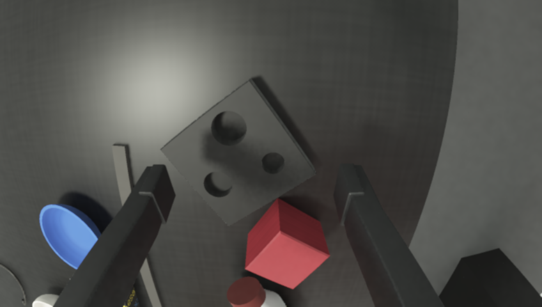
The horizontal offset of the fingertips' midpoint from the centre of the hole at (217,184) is 0.034 metres.
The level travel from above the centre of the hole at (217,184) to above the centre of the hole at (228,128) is 0.039 metres.
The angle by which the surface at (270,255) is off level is 0°.
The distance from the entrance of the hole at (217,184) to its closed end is 0.009 metres.
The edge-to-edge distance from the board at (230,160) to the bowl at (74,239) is 0.100 metres.
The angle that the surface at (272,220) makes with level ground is 90°.
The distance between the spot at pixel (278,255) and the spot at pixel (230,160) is 0.067 metres.
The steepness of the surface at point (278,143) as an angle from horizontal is 0°.
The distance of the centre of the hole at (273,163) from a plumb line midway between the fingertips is 0.014 metres.
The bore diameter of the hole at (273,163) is 0.015 metres.
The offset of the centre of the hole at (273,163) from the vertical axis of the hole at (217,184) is 0.039 metres.
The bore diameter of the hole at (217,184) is 0.019 metres.
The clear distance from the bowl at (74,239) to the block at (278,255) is 0.125 metres.
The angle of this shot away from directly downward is 21°.
